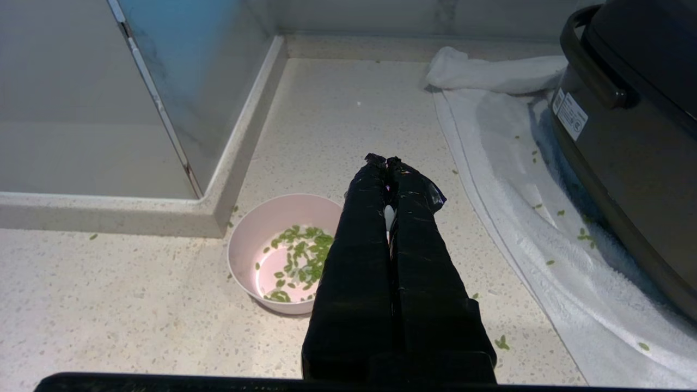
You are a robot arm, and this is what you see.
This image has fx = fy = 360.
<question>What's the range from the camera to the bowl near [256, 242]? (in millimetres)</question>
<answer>It's 351 millimetres away.</answer>
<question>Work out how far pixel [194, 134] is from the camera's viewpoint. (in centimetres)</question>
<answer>Somewhere near 32.8 centimetres.</answer>
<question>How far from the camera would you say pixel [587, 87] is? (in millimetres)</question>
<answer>336 millimetres, roughly.</answer>
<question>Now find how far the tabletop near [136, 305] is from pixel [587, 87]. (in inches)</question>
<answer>18.4 inches or so.</answer>
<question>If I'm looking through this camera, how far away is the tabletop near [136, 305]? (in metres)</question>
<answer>Roughly 0.322 metres.</answer>
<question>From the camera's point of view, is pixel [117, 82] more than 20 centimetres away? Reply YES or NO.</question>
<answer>YES</answer>
